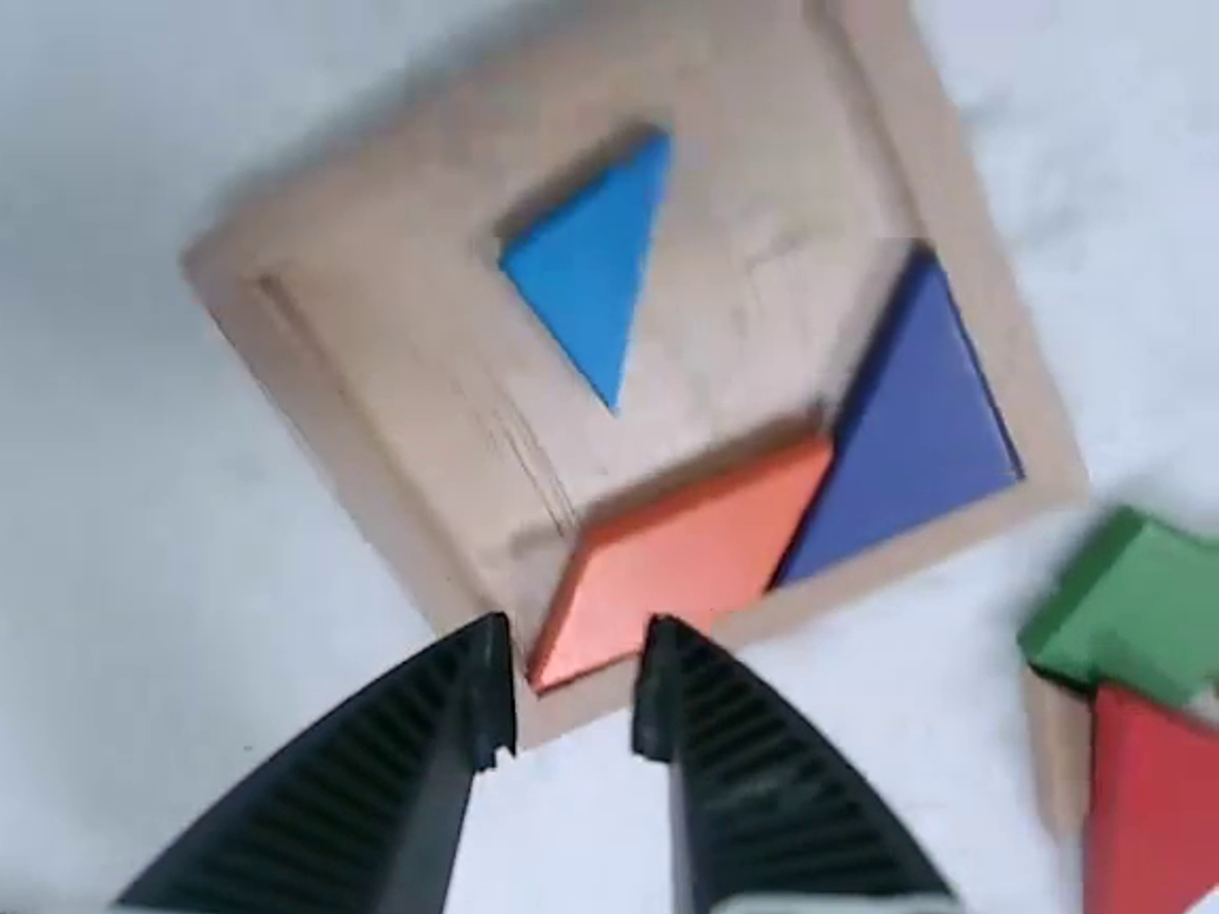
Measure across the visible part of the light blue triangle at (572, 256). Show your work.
Physical size ≈ 2.4 cm
Edge pixels: (504, 242), (645, 272)
Apparent size = √((645 - 504)² + (272 - 242)²) = 144 px
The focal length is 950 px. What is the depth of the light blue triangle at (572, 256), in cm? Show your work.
Distance from the camera = focal length × physical size / apparent size = 950 × 2.4 / 144 = 15.8 cm
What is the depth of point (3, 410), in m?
0.178
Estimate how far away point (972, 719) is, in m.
0.205
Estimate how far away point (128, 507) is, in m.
0.186
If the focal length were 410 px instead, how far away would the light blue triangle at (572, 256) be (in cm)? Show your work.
Distance from the camera = focal length × physical size / apparent size = 410 × 2.4 / 144 = 6.8 cm
